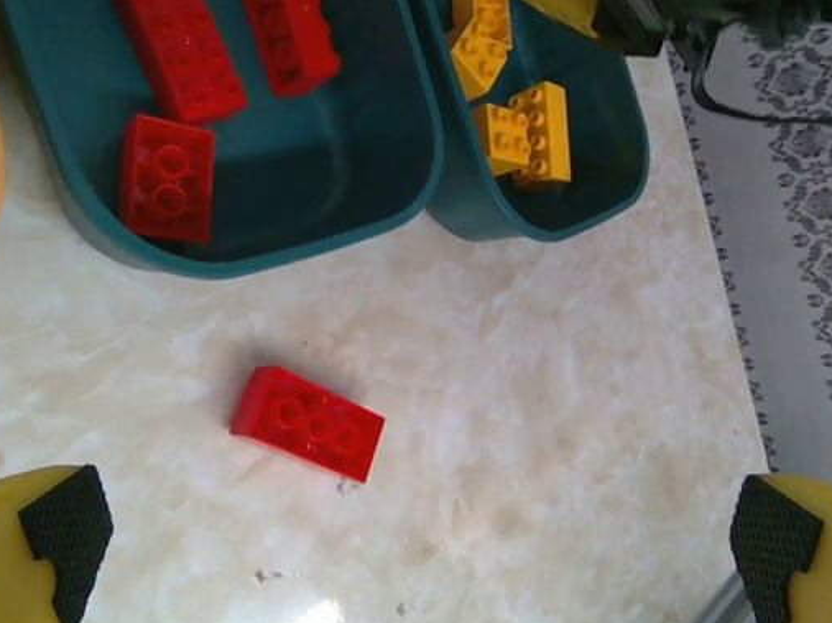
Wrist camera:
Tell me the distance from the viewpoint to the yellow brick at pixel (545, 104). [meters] That's 0.409 meters.
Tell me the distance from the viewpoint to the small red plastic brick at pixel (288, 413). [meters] That's 0.278 meters.
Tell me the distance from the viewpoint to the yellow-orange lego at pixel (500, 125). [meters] That's 0.366 meters.
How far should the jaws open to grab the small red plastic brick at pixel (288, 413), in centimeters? The small red plastic brick at pixel (288, 413): about 3.1 centimeters.
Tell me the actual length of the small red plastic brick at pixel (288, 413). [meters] Roughly 0.066 meters.
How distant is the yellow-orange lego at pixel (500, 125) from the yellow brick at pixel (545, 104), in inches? Estimated: 2.4 inches.
